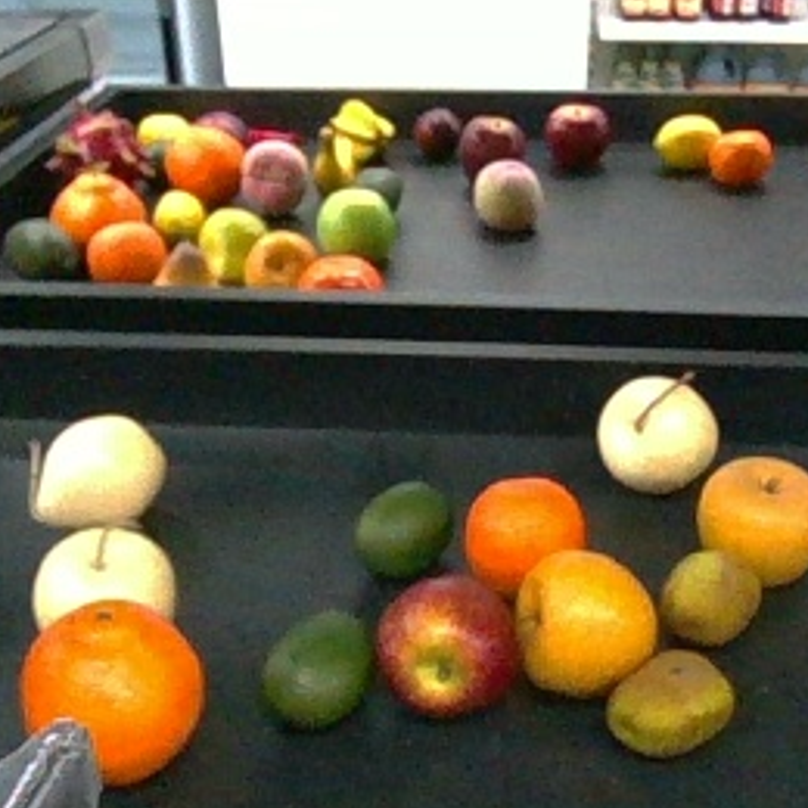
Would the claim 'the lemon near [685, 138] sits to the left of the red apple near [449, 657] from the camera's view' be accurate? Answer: no
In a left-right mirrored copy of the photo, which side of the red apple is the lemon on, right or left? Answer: left
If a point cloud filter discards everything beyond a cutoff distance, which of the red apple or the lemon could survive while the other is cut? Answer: the red apple
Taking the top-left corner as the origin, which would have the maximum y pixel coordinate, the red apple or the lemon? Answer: the red apple
